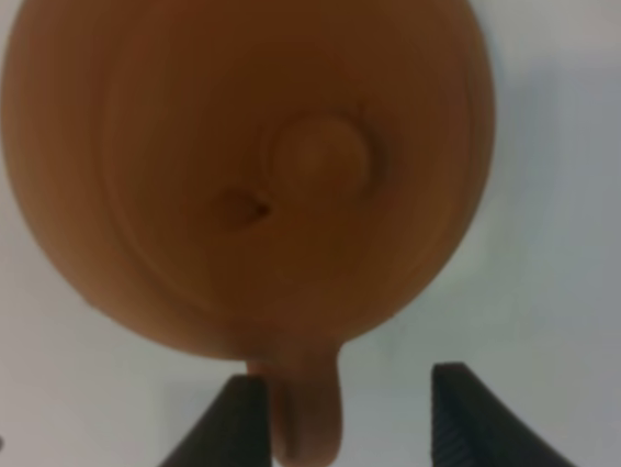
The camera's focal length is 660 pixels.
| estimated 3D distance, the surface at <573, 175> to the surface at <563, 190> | 0.005 m |
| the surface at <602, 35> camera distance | 0.180 m |
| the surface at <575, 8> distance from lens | 0.177 m |
